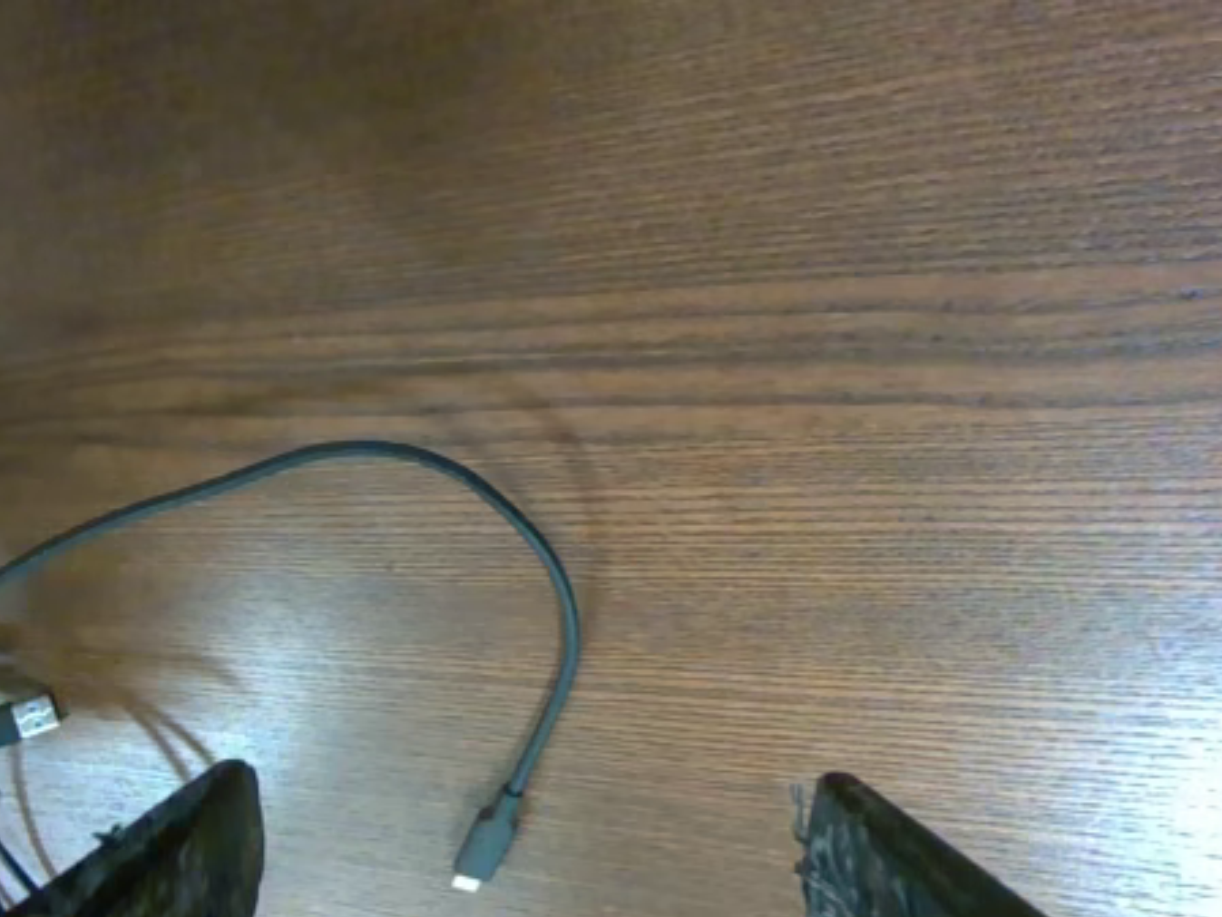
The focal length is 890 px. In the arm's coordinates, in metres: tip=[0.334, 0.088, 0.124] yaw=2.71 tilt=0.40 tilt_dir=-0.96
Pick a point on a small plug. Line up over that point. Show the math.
Small plug: pixel (485, 844)
Where the gripper would land: (728, 515)
Offset right in the image: about -0.065 m
Offset up in the image: about -0.109 m
Image right, in the arm's axes = (cos(yaw), sin(yaw)) = (cos(2.71), sin(2.71)) = (-0.908, 0.418)
Image up, in the arm's axes = (-sin(yaw), cos(yaw)) = (-0.418, -0.908)
Move = offset right * image right + offset up * image up = -0.065 * (-0.908, 0.418) + (-0.109) * (-0.418, -0.908) = (0.105, 0.072) m
Goal = tip + move = (0.334, 0.088) + (0.105, 0.072) = (0.439, 0.160) m
Distance to move = sqrt(0.105^2 + 0.072^2) = 0.127 m
Lined up to begin with (within 0.02 m)? 0.127 >= 0.02, so no
